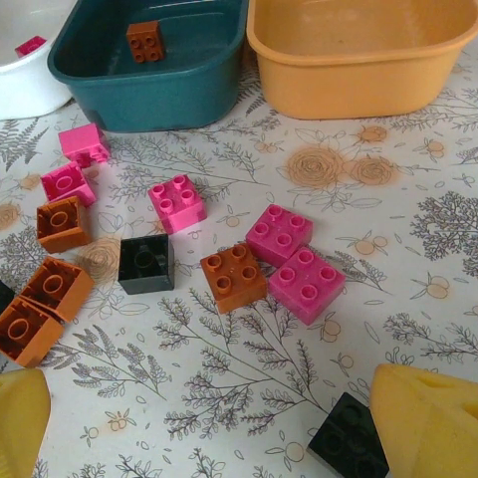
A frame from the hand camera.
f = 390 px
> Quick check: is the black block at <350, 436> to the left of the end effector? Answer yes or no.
no
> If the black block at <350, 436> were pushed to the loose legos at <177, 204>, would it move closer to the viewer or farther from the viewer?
farther
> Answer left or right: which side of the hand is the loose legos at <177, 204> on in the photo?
left
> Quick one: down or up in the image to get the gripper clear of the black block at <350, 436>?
up
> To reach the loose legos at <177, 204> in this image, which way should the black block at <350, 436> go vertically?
up
